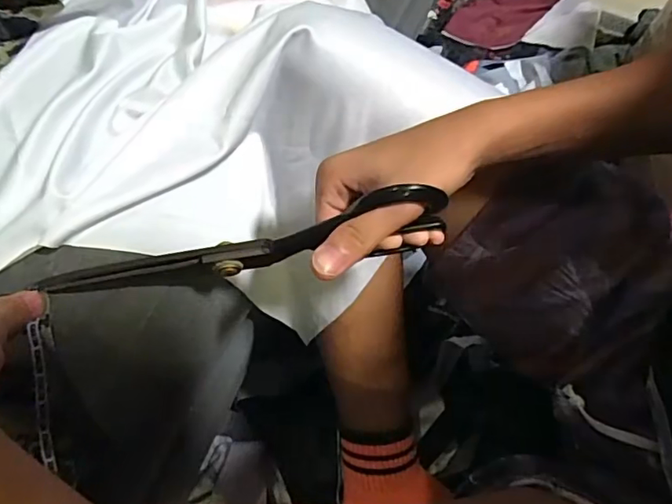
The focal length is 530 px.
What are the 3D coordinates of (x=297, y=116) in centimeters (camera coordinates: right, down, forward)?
(-2.8, -9.7, 37.5)

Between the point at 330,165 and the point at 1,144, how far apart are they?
23.0cm

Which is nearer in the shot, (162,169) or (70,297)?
(70,297)

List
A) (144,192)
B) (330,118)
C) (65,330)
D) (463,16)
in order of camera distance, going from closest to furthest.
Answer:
(65,330) → (144,192) → (330,118) → (463,16)

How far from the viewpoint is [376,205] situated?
0.919 feet

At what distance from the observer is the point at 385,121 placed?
362mm

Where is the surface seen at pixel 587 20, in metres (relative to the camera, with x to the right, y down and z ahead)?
(0.467, -0.433, 1.016)

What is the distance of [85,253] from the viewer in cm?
31.7

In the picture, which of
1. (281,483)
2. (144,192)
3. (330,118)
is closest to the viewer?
(144,192)

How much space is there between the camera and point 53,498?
16.9cm

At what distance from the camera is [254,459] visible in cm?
61.4

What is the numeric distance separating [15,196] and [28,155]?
1.17 inches

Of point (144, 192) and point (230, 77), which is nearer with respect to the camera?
point (144, 192)

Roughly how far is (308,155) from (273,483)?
16.19 inches

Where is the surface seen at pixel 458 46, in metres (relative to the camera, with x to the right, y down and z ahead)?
(0.220, -0.374, 0.972)

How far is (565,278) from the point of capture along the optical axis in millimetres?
400

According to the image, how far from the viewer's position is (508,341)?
454 millimetres

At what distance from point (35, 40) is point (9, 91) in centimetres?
5.8

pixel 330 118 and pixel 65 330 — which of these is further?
pixel 330 118

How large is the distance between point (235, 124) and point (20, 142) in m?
0.147

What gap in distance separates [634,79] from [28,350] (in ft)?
1.252

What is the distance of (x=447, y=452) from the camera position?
2.202ft

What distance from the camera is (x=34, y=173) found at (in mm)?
332
